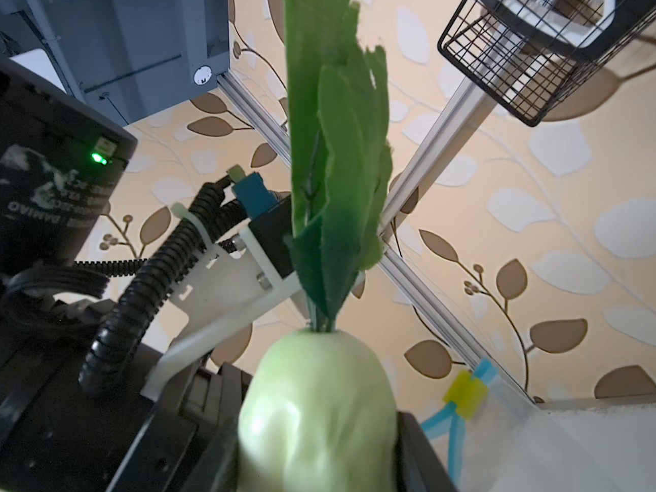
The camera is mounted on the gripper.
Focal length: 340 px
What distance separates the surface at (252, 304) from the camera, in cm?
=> 14.6 cm
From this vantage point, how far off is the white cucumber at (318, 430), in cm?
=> 7.3 cm
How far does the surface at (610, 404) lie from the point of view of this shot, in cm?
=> 50.7 cm
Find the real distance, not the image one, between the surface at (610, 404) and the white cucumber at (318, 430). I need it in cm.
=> 62.0 cm
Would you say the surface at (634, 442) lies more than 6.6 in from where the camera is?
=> yep
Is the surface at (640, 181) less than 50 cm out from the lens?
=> yep
